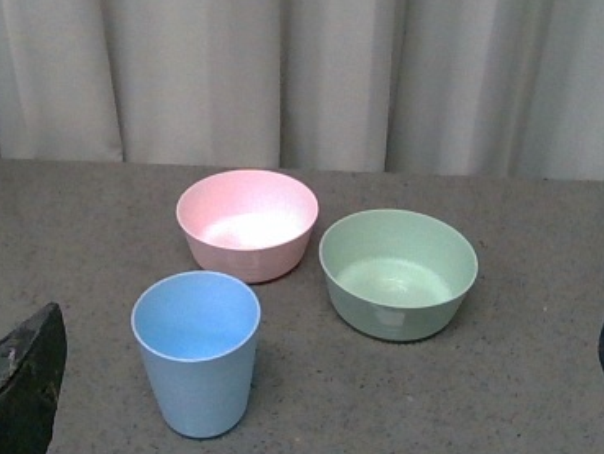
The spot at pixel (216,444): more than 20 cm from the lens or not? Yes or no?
Yes.
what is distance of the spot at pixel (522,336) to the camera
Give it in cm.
49.2 cm.
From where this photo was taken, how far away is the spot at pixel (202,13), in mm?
579 mm.
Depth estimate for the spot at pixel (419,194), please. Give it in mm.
654 mm.
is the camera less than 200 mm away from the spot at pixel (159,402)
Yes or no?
No.
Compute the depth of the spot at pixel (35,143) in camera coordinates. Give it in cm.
66.9 cm.
